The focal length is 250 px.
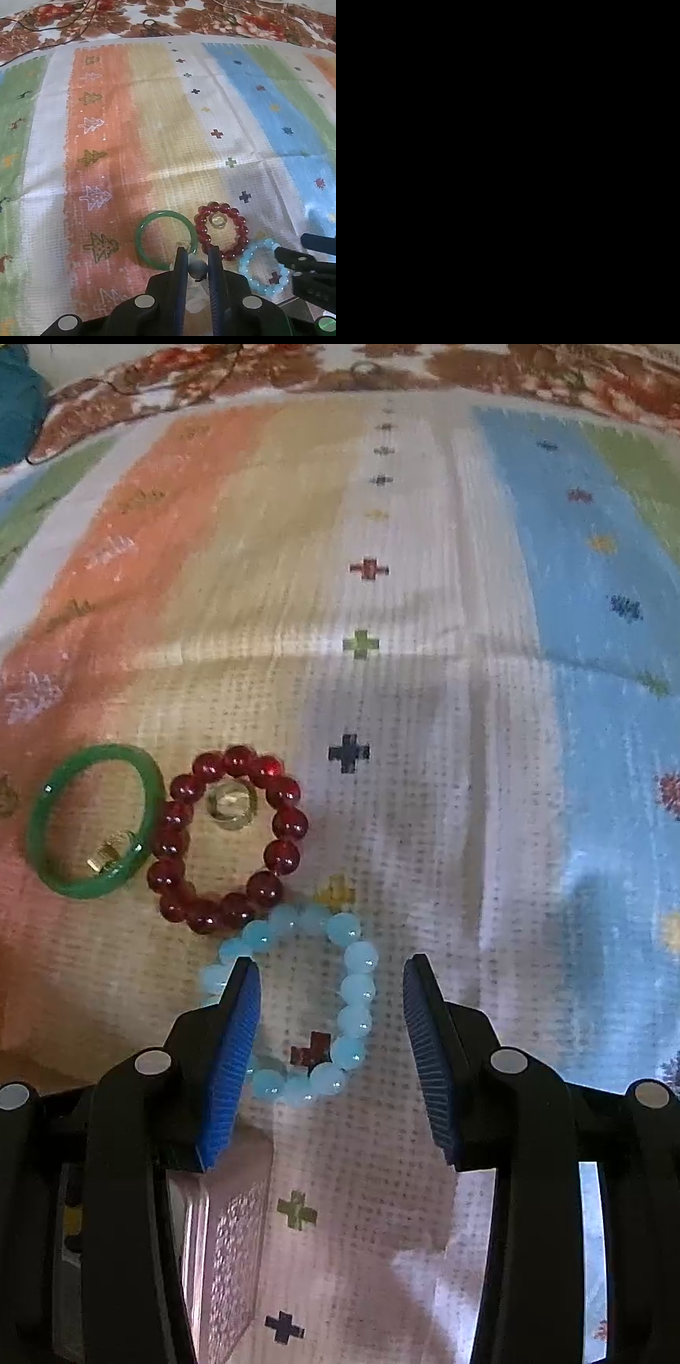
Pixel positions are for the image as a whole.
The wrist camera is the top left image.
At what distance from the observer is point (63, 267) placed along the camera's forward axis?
0.246 meters

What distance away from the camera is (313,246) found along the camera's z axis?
0.224m

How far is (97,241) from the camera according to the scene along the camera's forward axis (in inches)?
10.69

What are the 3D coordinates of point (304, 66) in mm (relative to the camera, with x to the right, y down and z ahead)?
(374, -301, 584)

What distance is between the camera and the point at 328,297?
0.121 meters

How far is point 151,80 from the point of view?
1.502 feet

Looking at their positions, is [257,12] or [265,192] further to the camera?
[257,12]

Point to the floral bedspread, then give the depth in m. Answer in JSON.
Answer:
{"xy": [193, 10], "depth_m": 0.672}

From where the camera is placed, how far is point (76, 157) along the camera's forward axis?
0.341 m

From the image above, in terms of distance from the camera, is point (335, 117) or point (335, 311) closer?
point (335, 311)

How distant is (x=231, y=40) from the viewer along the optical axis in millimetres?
618

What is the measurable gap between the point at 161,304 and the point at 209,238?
0.215 metres

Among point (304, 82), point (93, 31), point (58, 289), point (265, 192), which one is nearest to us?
point (58, 289)

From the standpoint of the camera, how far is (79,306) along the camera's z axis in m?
0.220

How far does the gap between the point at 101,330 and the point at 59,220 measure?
0.795 ft

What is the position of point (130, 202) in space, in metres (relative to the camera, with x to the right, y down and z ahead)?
(-0.048, 0.042, 0.306)

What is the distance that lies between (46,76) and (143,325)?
0.525m

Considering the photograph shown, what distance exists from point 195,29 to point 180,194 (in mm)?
547
